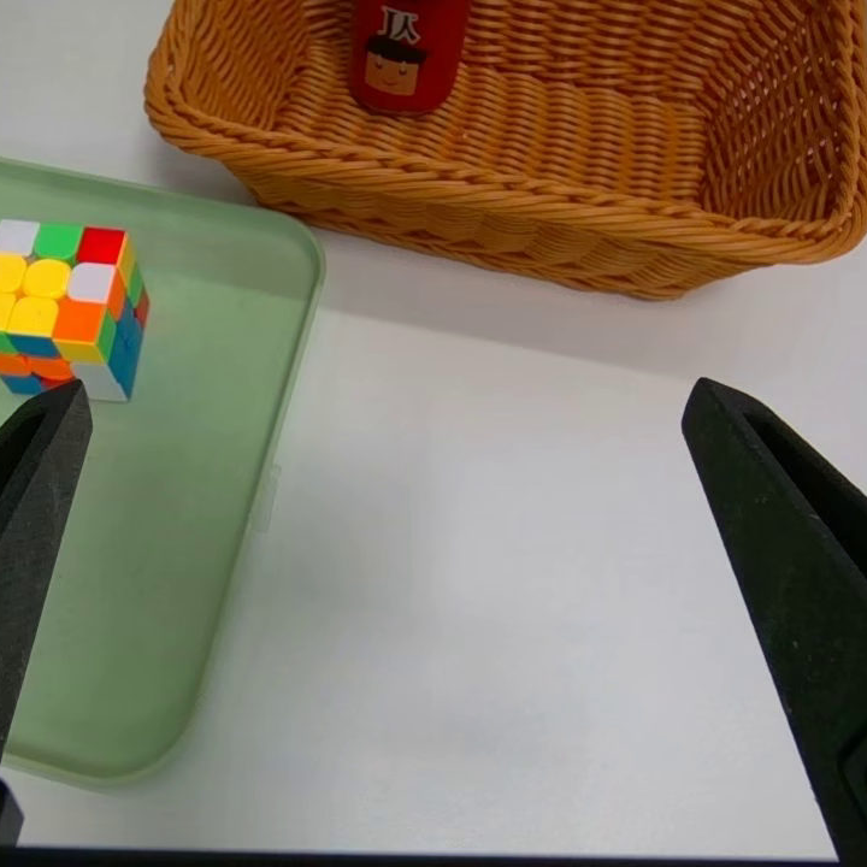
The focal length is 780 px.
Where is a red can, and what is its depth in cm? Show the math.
Pixel: (414, 76)
Opposite edges: (352, 57), (460, 57)
Size in the image = 460 - 352 = 108 px
Actual size ≈ 5.4 cm
Depth = focal length · actual size / size in the image = 780 · 5.4 / 108 = 39.0 cm
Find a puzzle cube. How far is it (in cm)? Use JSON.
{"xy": [55, 320], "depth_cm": 31.0}
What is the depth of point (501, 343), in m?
0.375
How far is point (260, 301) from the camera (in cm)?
38.0
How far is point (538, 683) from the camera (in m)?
0.310
